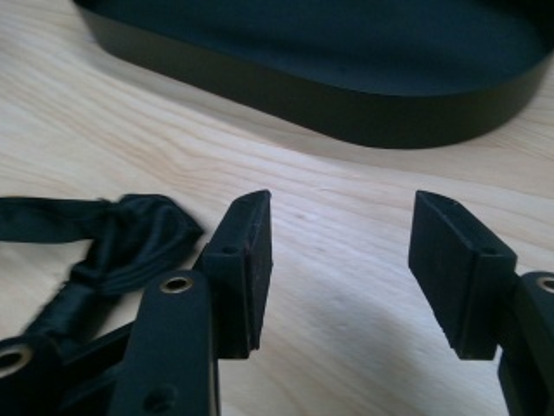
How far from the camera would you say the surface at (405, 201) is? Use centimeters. Its depth is about 14.7 cm.
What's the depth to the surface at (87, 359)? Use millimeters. About 64 mm.
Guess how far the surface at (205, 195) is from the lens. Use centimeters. 16.5 cm.
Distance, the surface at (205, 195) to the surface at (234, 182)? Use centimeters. It's about 1.3 cm.
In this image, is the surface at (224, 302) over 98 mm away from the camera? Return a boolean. false
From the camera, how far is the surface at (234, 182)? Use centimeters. Its depth is about 16.6 cm.
